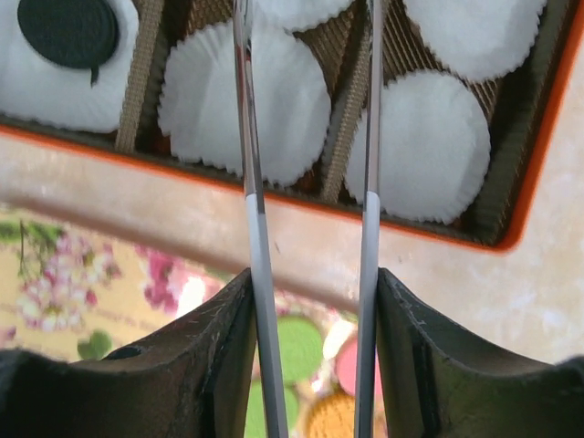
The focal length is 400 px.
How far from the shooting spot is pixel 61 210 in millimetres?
247

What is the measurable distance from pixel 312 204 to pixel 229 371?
11.4 centimetres

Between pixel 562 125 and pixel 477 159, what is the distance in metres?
0.08

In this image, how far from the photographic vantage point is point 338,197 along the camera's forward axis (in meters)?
0.21

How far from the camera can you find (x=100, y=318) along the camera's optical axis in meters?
0.25

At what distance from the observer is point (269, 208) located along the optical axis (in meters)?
0.25

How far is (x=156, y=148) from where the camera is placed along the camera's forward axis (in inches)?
8.50

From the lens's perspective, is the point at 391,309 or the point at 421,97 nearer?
the point at 391,309

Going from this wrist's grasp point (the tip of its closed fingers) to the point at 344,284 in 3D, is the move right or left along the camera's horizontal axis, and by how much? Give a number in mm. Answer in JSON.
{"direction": "right", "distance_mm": 26}

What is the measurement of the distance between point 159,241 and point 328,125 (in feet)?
0.41

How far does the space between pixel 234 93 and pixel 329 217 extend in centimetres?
9.5

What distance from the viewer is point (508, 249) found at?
0.20m

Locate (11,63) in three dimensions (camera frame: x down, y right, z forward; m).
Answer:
(-0.085, -0.153, 0.229)

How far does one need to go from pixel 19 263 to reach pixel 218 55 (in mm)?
169

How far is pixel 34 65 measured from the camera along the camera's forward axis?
0.23m

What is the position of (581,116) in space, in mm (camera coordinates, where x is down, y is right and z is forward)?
(-72, 203, 256)

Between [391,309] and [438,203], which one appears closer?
[391,309]

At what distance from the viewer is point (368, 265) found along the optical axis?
13.2 centimetres

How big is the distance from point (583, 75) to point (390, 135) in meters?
0.15

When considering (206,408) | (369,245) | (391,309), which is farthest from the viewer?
(369,245)

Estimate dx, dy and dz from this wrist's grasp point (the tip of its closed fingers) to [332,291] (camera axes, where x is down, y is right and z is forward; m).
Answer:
(0.027, 0.018, 0.116)

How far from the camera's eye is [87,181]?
0.24 metres

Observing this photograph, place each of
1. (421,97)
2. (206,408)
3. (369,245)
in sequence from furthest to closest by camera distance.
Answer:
(421,97) → (369,245) → (206,408)

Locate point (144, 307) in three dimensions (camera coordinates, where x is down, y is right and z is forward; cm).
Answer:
(5.5, -9.1, 25.4)

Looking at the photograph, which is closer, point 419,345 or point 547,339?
point 419,345

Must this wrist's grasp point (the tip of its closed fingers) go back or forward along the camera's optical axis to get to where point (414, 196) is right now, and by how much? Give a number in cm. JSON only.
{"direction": "forward", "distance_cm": 10.2}

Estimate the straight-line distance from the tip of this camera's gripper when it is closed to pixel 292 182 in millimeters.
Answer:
98
